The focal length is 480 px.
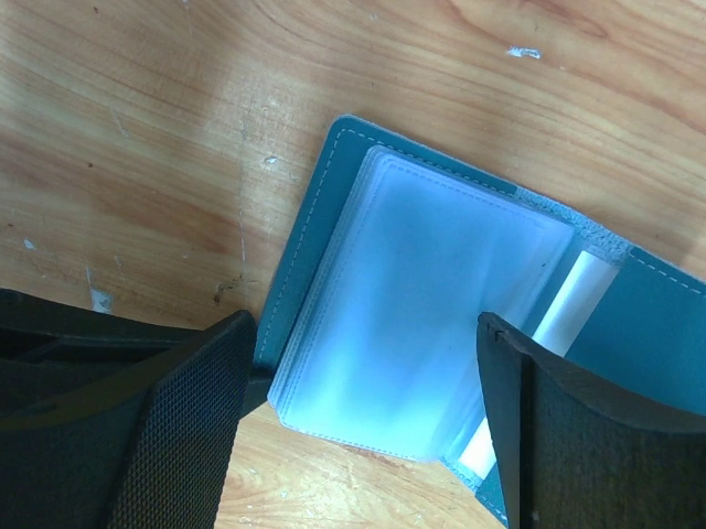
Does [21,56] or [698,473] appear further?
[21,56]

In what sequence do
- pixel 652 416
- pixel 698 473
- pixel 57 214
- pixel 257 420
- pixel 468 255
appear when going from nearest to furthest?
1. pixel 698 473
2. pixel 652 416
3. pixel 468 255
4. pixel 57 214
5. pixel 257 420

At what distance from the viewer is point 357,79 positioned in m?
0.138

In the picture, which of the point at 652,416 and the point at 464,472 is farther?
the point at 464,472

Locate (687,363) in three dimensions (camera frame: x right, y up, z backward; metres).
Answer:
(0.087, -0.026, -0.117)

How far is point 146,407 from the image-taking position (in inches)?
3.27

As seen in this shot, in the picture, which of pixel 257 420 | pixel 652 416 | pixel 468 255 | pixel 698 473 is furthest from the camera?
pixel 257 420

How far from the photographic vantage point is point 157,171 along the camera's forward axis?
153 mm

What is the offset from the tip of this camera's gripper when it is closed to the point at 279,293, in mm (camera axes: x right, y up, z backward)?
(-27, 10, -3)

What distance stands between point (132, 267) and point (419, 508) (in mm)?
147

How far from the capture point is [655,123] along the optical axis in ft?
0.442

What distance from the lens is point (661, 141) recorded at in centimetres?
13.6

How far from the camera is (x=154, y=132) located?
149 millimetres

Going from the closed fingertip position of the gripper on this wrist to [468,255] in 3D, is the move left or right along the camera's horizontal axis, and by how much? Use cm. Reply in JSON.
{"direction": "right", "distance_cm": 3.0}

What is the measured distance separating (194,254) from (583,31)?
13.7 centimetres

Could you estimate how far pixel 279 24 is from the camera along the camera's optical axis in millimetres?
134

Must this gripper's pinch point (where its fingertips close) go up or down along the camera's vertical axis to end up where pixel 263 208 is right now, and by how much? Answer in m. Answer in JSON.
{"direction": "up", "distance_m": 0.037}

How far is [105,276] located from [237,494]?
104mm

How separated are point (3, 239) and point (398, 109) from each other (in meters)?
0.138

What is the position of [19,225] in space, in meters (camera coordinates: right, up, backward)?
(-0.110, 0.013, -0.164)

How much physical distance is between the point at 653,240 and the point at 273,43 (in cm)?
13.3

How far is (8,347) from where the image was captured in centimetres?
11.1

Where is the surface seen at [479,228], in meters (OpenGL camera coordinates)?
(0.037, 0.010, -0.137)

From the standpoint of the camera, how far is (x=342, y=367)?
152mm

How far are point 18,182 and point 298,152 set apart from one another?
0.091 meters

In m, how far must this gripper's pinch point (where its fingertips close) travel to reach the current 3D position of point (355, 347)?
0.008

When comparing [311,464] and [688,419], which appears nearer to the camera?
[688,419]
